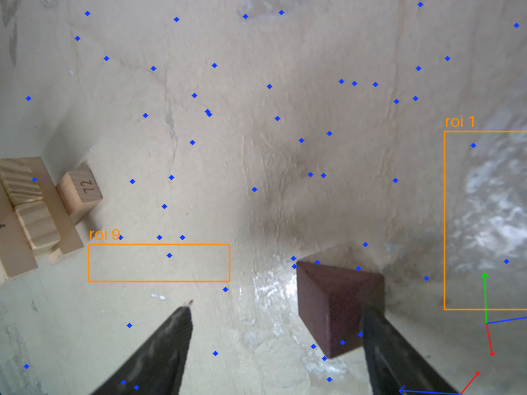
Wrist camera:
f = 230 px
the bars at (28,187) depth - 16.3 centimeters.
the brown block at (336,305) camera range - 8.8 centimeters.
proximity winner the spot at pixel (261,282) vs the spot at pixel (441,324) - The spot at pixel (441,324).
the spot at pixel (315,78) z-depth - 9.5 centimeters.
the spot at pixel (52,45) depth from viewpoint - 17.9 centimeters.
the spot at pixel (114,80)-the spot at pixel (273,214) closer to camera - The spot at pixel (273,214).
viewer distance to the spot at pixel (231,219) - 13.1 centimeters.
